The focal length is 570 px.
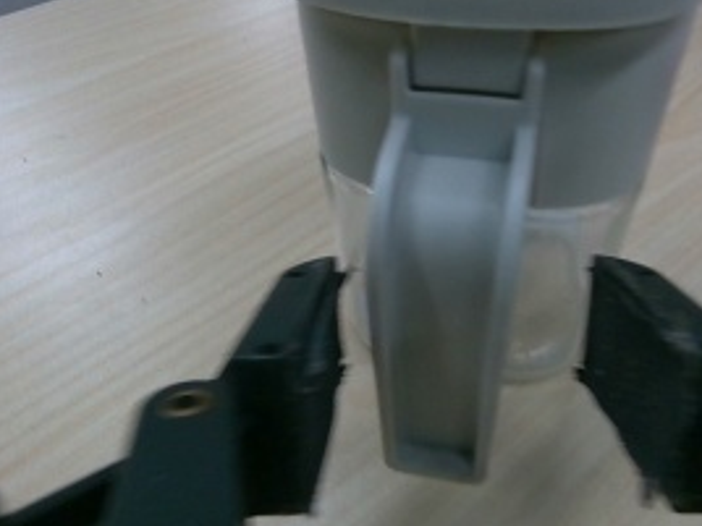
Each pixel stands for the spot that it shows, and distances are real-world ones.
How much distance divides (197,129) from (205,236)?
0.240 feet

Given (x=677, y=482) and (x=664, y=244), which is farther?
(x=664, y=244)

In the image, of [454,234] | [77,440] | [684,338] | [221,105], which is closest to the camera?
[684,338]

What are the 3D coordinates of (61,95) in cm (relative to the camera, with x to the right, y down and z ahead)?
(-14.2, -8.3, 29.9)

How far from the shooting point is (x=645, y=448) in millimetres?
79

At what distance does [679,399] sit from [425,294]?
4.5 centimetres

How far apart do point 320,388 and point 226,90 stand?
0.767 feet

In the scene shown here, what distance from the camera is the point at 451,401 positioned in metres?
0.113

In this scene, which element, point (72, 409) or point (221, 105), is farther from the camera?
point (221, 105)

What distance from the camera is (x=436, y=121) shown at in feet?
0.335

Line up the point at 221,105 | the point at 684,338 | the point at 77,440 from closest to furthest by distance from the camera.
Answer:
the point at 684,338 → the point at 77,440 → the point at 221,105

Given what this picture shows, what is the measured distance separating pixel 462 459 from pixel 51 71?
0.304 m

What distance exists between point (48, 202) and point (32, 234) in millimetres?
18

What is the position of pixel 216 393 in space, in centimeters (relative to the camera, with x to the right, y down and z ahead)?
(-1.6, 1.6, 7.3)

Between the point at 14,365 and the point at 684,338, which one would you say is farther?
the point at 14,365

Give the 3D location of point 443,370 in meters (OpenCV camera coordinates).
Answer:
(0.018, 0.021, 0.109)

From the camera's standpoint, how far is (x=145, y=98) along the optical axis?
0.952 feet

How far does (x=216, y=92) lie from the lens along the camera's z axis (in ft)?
0.946

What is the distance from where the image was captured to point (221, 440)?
2.53 inches

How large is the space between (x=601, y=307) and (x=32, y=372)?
16.6 cm

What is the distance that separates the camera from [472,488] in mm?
141

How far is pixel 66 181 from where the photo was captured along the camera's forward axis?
24.8 centimetres

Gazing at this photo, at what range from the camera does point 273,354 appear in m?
0.076
